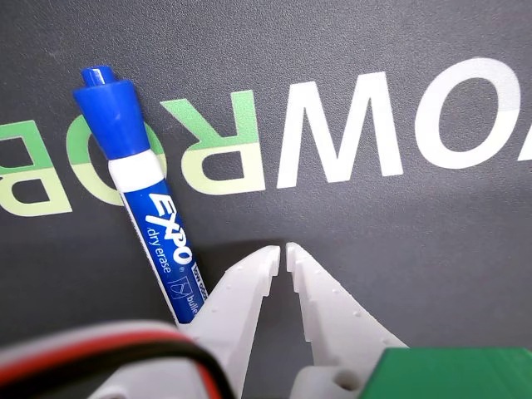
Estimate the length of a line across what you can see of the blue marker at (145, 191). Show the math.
Actual size ≈ 1.6 cm
Endpoints: (124, 201), (166, 182)
Size in pixels = sqrt((166 - 124)^2 + (201 - 182)^2) = 46 px
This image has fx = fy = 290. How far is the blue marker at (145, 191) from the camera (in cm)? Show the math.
Distance from the camera = focal length * actual size / size in pixels = 290 * 1.6 / 46 = 10.1 cm
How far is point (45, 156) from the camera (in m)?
0.114
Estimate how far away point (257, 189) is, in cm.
11.9
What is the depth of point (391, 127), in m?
0.109
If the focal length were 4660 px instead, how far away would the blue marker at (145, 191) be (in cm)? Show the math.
Distance from the camera = focal length * actual size / size in pixels = 4660 * 1.6 / 46 = 162.1 cm
